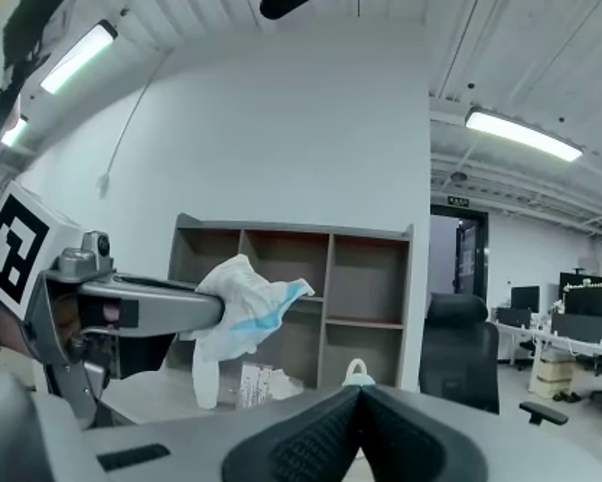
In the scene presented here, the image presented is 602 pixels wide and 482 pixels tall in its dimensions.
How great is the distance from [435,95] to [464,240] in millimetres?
2917

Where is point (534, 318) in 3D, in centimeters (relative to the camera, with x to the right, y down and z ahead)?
(294.9, 88.9, 163.5)

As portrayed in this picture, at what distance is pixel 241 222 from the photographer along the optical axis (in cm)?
87.5

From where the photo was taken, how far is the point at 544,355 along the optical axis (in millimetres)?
1249

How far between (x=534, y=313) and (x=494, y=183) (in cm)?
209.1

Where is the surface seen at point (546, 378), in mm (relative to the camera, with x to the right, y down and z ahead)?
(2692, 1482, 1114)

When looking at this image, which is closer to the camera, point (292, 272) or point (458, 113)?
point (292, 272)

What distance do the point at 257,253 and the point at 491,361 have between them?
1.23 meters

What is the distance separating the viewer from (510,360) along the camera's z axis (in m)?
2.28

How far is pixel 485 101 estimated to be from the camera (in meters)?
1.45

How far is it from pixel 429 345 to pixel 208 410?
95.7cm

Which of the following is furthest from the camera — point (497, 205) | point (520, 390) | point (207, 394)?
point (497, 205)

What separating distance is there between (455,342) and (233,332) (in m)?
1.12

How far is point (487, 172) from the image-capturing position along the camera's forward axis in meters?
2.17

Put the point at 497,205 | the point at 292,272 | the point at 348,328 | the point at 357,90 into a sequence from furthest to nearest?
the point at 497,205, the point at 357,90, the point at 292,272, the point at 348,328

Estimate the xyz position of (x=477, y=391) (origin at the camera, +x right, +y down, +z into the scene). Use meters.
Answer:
(0.812, 0.712, 0.651)

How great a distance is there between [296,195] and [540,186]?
3.50 meters

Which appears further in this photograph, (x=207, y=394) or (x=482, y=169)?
(x=482, y=169)

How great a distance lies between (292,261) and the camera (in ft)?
2.71

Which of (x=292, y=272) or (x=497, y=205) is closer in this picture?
(x=292, y=272)

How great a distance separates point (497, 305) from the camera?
259.9 centimetres

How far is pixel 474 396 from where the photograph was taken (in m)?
0.65

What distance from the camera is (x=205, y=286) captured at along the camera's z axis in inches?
7.09
